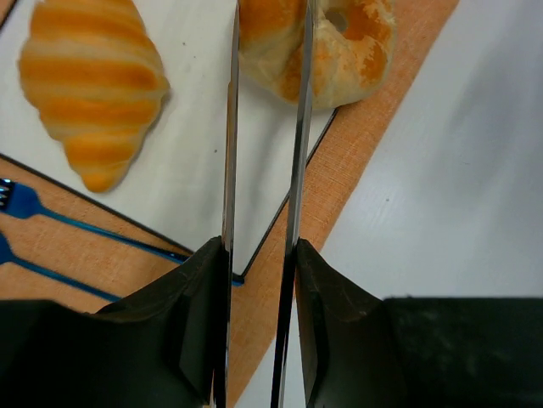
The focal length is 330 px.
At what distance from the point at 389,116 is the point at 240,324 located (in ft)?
0.64

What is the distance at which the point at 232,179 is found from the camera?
0.24 m

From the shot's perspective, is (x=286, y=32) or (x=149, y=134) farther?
(x=149, y=134)

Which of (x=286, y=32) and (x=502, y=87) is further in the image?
(x=502, y=87)

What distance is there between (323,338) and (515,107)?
1.021 ft

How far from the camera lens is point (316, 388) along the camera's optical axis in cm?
8.2

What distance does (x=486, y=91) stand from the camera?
0.915 ft

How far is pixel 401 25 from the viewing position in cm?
24.3

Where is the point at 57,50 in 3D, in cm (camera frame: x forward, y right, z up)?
(18.0, -11.9, 8.4)

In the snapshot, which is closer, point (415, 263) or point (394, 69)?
point (394, 69)

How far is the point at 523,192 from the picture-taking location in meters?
0.29

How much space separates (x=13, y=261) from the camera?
23.6cm

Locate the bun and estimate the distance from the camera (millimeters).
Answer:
(353,48), 196 millimeters

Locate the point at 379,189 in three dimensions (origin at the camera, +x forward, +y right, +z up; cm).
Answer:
(27.6, 8.7, 1.2)

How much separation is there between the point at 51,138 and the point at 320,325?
0.23 meters

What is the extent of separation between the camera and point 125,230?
0.24m

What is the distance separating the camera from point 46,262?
0.786 feet
